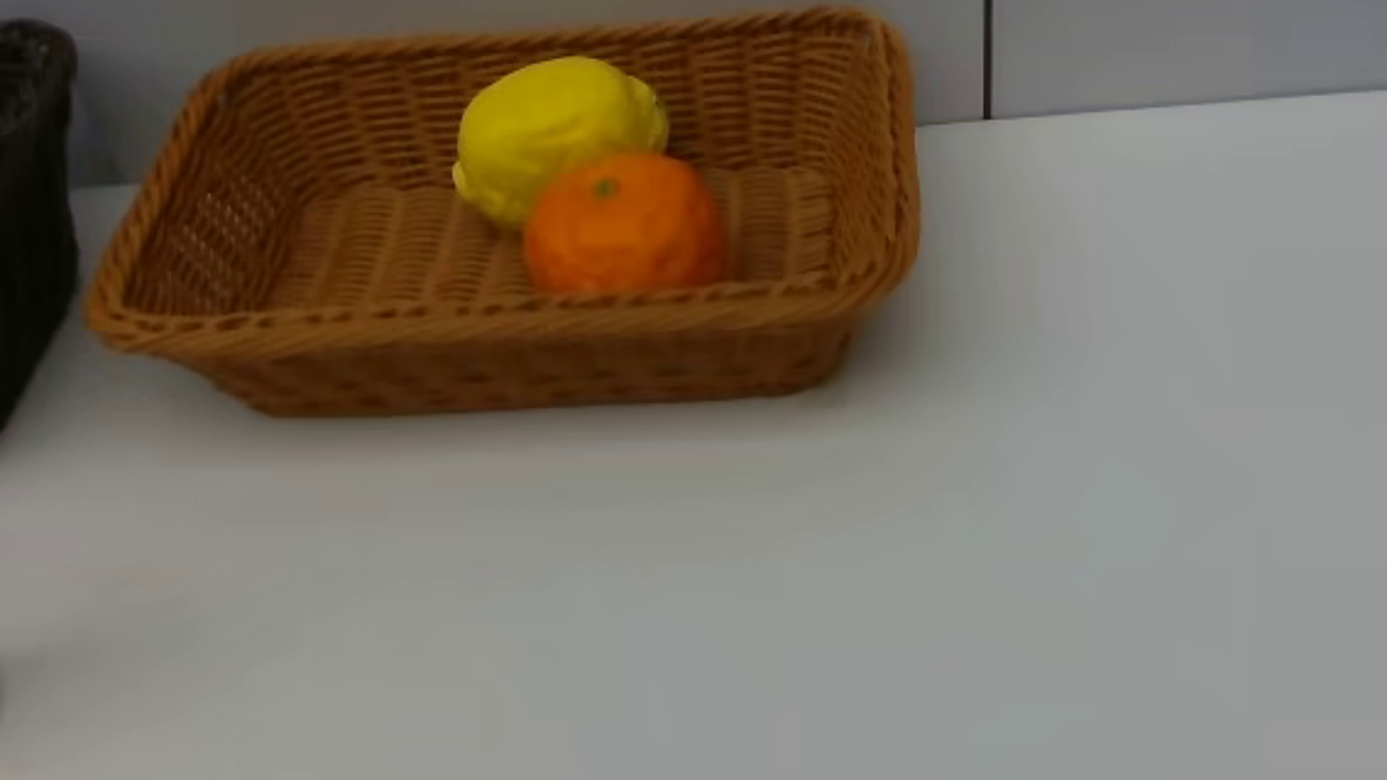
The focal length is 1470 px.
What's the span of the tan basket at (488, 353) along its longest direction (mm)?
The length of the tan basket at (488, 353) is about 299 millimeters.

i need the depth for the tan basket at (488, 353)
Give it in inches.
The distance between the lens and the tan basket at (488, 353) is 21.0 inches.

